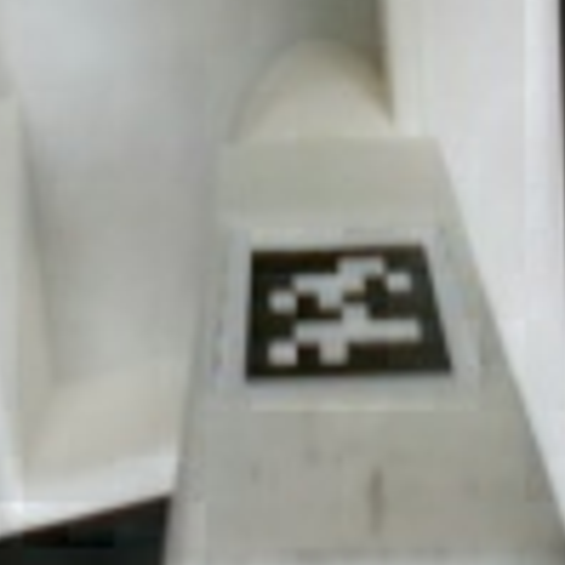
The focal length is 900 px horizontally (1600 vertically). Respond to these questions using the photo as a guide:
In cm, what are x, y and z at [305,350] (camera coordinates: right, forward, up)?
(0.2, 8.0, -0.3)

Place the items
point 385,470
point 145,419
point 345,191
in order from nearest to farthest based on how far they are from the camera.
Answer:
point 385,470 → point 345,191 → point 145,419

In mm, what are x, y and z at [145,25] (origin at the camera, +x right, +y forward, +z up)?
(-23, 154, 25)

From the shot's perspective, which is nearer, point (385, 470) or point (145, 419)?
point (385, 470)

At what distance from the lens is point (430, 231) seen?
0.09m

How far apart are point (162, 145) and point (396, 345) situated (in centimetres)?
8.5

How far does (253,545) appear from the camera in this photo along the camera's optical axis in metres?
0.07

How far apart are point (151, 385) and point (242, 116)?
0.100 ft

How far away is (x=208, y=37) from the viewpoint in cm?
15.4

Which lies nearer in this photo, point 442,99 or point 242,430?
point 242,430

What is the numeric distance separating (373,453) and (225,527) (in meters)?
0.01

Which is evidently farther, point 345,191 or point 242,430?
point 345,191

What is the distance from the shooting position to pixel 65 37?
0.15m

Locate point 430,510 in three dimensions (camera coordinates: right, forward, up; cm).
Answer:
(1.1, 6.7, -0.9)

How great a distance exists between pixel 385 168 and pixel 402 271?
0.057 feet

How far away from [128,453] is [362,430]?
7.7cm

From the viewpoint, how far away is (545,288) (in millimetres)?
131

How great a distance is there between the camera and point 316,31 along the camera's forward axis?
15.3cm

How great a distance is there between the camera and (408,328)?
8.2cm

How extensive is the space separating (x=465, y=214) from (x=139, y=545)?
77 millimetres

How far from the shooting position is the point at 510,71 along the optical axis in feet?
0.41

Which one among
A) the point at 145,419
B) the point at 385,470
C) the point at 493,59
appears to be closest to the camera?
the point at 385,470

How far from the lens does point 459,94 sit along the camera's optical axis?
12.7 cm
